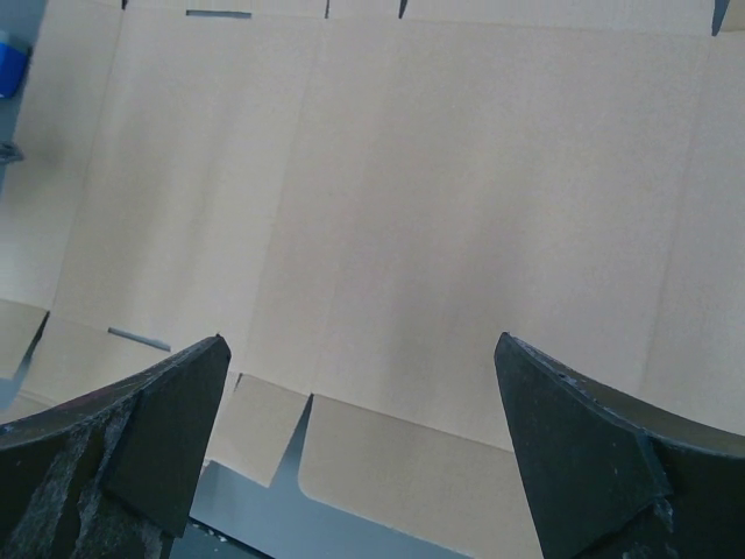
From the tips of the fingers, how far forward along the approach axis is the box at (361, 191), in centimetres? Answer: 16.3
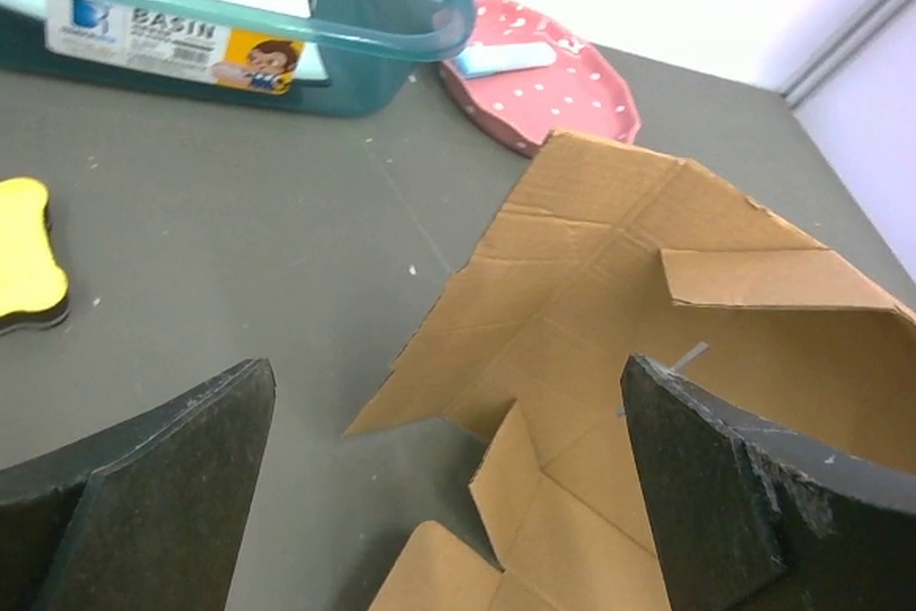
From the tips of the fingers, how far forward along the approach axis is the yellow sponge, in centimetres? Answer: 8.2
